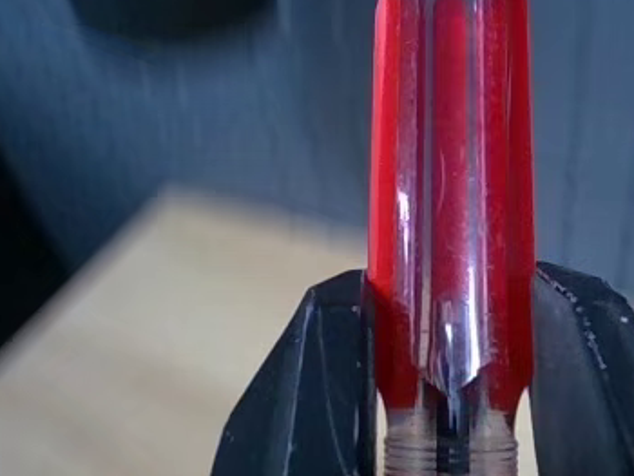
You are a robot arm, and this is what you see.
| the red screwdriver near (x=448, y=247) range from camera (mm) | 96 |
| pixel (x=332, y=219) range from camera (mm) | 398 |
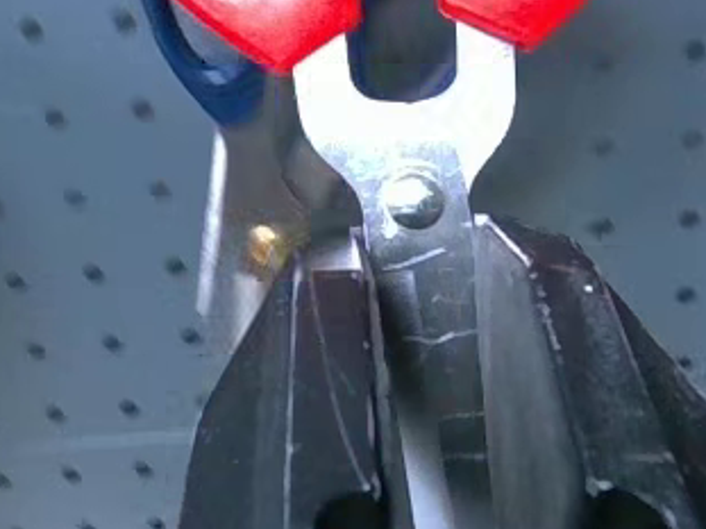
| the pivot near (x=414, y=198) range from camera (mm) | 101 |
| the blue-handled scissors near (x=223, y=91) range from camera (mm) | 194 |
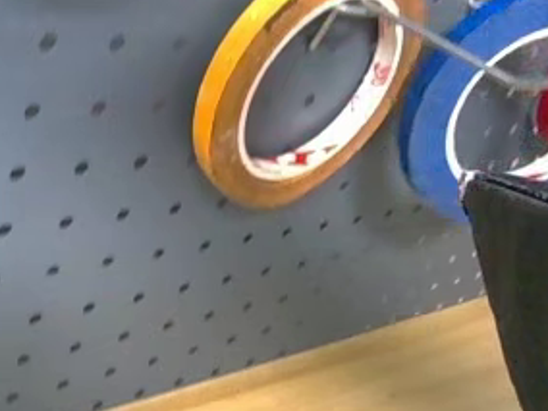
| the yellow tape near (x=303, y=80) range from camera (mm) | 294 |
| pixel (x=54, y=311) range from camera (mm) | 294 |
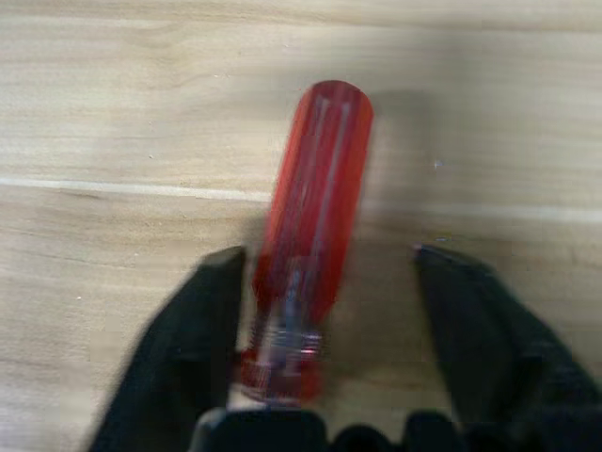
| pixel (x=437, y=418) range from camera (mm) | 61 |
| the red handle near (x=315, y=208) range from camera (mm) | 99 |
